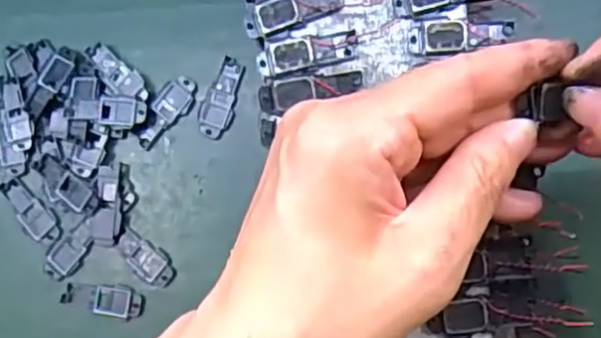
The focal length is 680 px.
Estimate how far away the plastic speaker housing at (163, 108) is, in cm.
33.3
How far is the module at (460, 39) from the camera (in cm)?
26.1
